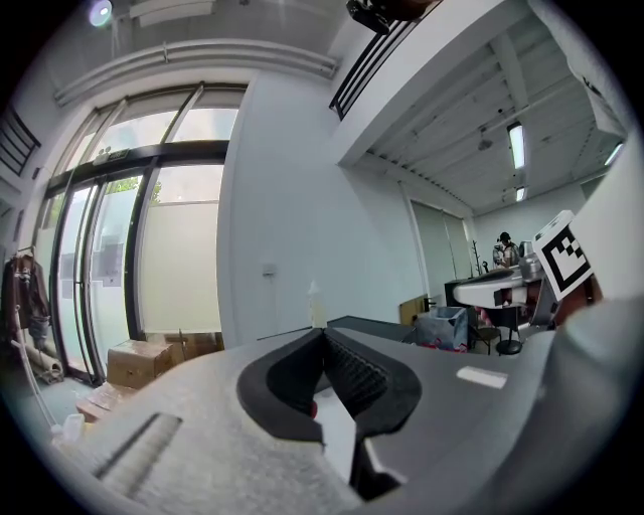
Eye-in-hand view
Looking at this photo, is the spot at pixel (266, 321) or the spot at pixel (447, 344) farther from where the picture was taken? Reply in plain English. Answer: For the spot at pixel (266, 321) versus the spot at pixel (447, 344), the deeper object is the spot at pixel (447, 344).
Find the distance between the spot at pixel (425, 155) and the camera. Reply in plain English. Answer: Measured from the camera, the spot at pixel (425, 155) is 171.7 centimeters away.
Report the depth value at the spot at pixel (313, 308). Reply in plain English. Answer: From where the picture was taken, the spot at pixel (313, 308) is about 71.9 centimeters away.
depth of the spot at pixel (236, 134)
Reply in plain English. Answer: The spot at pixel (236, 134) appears at a camera distance of 115.8 centimeters.
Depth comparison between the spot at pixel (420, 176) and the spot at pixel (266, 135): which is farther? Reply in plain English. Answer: Between the spot at pixel (420, 176) and the spot at pixel (266, 135), the object deeper in the scene is the spot at pixel (420, 176).
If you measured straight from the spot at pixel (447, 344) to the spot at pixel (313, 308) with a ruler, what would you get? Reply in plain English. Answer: The Euclidean distance from the spot at pixel (447, 344) to the spot at pixel (313, 308) measures 157.6 centimeters.
